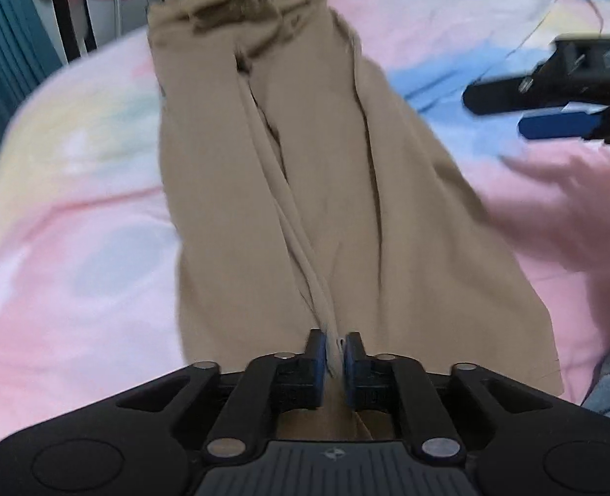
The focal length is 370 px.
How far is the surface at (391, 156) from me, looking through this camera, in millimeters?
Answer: Around 226 mm.
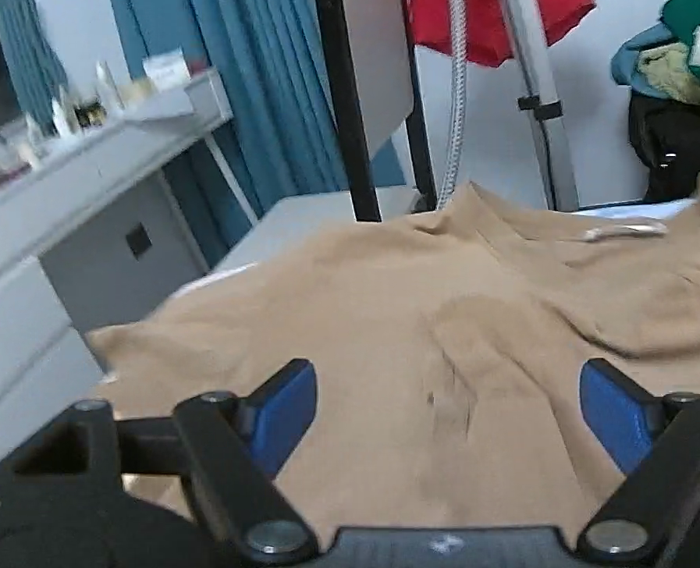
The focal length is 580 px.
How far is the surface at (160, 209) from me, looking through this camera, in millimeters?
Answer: Around 2091 mm.
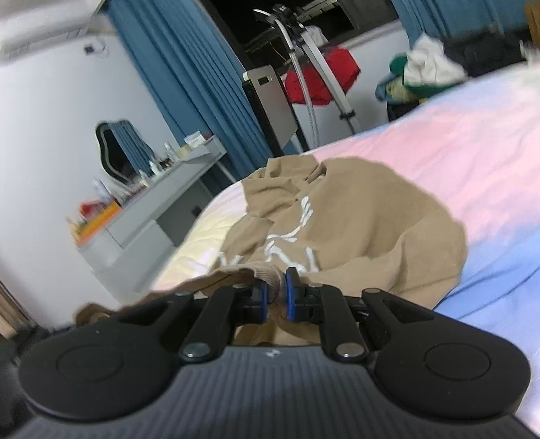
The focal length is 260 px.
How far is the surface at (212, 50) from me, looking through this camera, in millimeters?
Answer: Around 1580 mm.
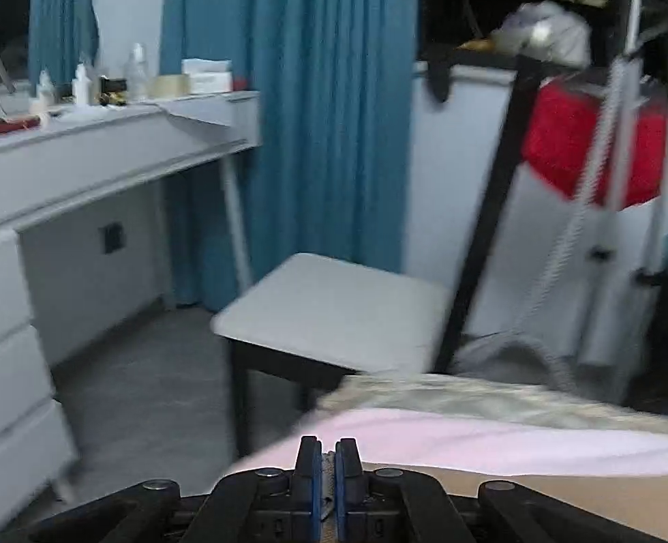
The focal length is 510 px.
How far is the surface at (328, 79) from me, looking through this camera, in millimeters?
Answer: Around 1464 mm.
